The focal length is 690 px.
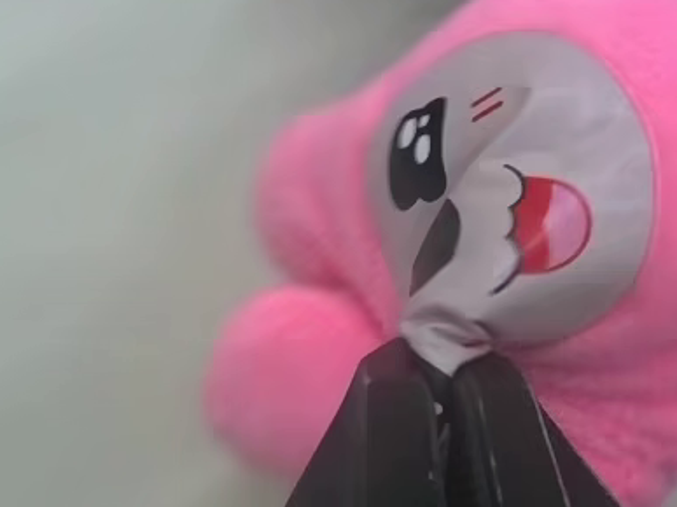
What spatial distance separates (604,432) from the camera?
0.094 m

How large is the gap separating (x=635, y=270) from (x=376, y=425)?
4.0 cm

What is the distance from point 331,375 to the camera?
0.106m

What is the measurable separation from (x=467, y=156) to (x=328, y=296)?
36 millimetres

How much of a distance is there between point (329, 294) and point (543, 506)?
62 millimetres

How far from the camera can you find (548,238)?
0.082 meters

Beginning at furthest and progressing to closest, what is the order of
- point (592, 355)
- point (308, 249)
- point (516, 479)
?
point (308, 249)
point (592, 355)
point (516, 479)

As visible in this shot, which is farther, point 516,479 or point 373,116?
point 373,116

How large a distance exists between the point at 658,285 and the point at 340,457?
0.156 ft

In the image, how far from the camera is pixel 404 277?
0.097 metres

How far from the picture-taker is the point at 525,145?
89mm

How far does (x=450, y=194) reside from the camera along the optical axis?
3.69 inches

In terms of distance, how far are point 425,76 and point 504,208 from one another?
0.101 feet

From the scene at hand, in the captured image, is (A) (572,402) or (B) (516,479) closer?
(B) (516,479)

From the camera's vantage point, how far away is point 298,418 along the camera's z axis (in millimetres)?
108

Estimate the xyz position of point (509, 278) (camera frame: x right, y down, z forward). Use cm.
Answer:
(2.1, 0.3, 8.2)

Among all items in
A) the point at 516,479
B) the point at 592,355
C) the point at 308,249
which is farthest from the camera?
the point at 308,249

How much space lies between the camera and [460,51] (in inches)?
4.08

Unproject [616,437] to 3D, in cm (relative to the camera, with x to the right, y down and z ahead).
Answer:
(4.0, 2.6, 9.4)

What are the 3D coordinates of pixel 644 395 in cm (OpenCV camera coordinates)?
(4.3, 2.0, 9.3)

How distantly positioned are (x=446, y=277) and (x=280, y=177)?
5.2 cm

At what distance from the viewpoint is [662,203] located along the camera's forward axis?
84mm
